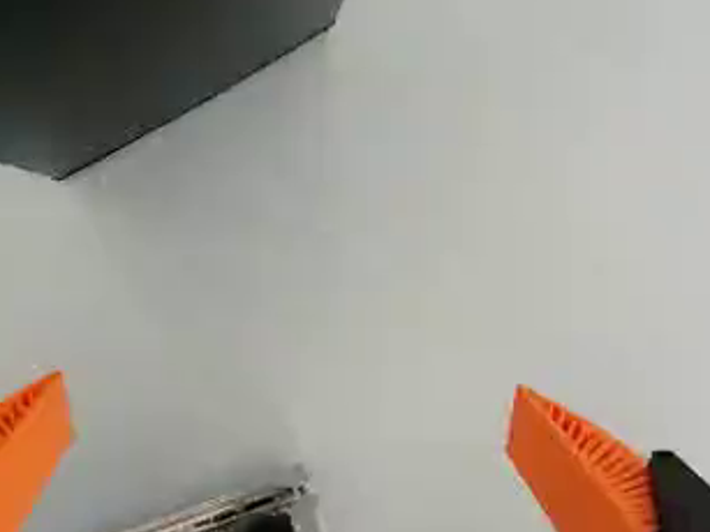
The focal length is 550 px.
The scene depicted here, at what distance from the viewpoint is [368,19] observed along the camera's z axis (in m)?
0.848

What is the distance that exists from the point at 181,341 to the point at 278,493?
257 millimetres

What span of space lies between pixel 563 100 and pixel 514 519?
2.207 feet

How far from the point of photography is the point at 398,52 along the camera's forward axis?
858mm

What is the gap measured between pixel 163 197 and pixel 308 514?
470mm

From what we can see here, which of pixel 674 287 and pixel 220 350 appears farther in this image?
pixel 674 287

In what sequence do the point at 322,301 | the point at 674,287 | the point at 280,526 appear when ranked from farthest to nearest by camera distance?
the point at 674,287 → the point at 322,301 → the point at 280,526

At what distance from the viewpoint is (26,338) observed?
0.732 m

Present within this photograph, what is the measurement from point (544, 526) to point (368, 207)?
0.591m

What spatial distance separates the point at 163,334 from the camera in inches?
30.68

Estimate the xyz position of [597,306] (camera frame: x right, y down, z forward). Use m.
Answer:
(0.391, 0.068, 0.947)

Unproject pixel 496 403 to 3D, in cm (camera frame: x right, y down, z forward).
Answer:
(22.2, 22.1, 90.7)

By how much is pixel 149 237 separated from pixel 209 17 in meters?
0.337

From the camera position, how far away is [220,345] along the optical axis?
0.804 meters

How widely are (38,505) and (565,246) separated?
0.895 m

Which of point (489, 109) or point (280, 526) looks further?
point (489, 109)

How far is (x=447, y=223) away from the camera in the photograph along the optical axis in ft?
2.895

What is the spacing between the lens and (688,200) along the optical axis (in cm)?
97.8

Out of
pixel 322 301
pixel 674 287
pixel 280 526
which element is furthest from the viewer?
pixel 674 287

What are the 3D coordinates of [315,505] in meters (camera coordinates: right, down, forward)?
(-0.052, 0.315, 0.718)

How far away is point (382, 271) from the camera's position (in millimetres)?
860

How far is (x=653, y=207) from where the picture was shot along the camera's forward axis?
3.166 feet

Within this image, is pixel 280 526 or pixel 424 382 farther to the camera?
pixel 424 382
